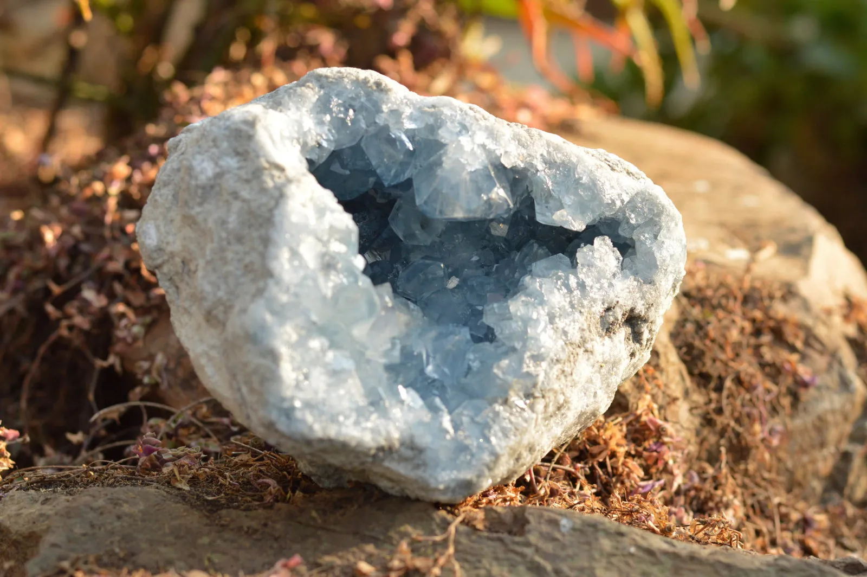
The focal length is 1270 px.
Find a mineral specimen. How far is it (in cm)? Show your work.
Location: (406, 281)
Opposite edges: (137, 229), (657, 329)
Apparent span = √((657 − 137)² + (329 − 229)²) = 530 px
True span ≈ 12.5 cm
Distance from the camera = focal length × true span ÷ apparent span = 1270 × 12.5 ÷ 530 = 30.0 cm
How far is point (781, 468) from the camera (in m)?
0.421
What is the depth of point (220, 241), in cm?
28.5
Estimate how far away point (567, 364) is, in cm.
30.3
